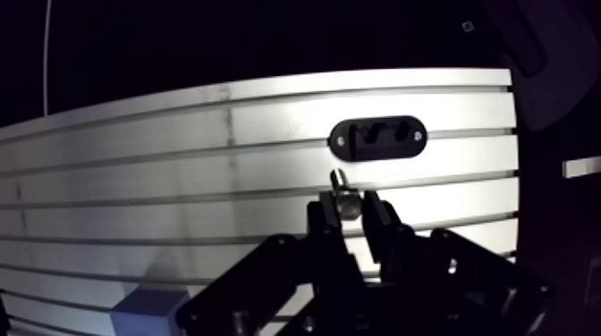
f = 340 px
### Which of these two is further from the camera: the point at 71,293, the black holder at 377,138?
The point at 71,293.

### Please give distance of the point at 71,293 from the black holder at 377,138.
About 45.5cm.

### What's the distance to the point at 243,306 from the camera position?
About 9.8cm.

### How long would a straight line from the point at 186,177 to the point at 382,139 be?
About 21.3cm.

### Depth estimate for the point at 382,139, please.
About 33.3cm.

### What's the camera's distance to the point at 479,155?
About 34.2cm.

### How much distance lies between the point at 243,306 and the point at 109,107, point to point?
About 36.2cm.

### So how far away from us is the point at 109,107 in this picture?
About 37.3cm.

